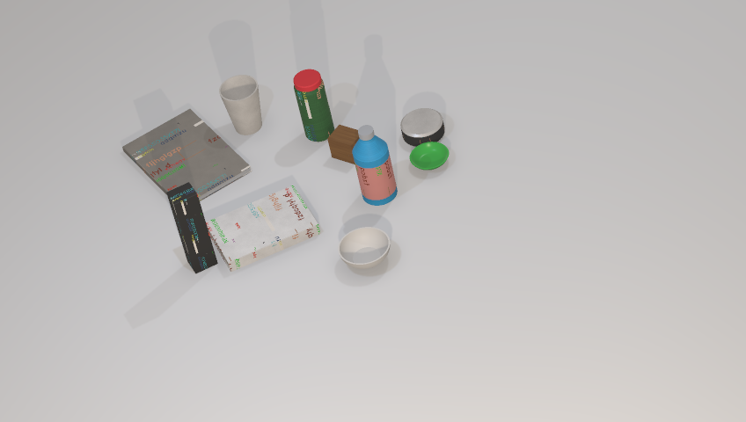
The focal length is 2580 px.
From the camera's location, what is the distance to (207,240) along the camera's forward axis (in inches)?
193.34

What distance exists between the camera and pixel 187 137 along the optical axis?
205.49 inches

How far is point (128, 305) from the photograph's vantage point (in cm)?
491.8

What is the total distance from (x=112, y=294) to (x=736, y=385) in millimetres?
1222

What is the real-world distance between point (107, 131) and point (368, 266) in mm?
745

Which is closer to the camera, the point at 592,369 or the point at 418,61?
the point at 592,369

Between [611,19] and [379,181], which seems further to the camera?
[611,19]

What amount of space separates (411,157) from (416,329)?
44.7cm

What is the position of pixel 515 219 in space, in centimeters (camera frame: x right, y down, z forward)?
(27.2, 1.6, 491.1)

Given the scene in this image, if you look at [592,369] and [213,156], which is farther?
[213,156]

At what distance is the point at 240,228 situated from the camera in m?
4.98

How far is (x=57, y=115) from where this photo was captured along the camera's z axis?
17.579ft

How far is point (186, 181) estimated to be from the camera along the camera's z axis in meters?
5.12

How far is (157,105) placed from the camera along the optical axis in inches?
209.79

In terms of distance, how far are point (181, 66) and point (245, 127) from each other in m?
0.29

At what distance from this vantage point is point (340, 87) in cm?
527.2

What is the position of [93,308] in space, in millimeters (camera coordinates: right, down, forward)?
(-533, 186, 4929)

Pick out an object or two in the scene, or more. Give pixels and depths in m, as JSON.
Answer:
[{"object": "bowl", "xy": [364, 247], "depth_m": 4.919}, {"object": "cup", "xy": [242, 103], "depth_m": 5.141}]
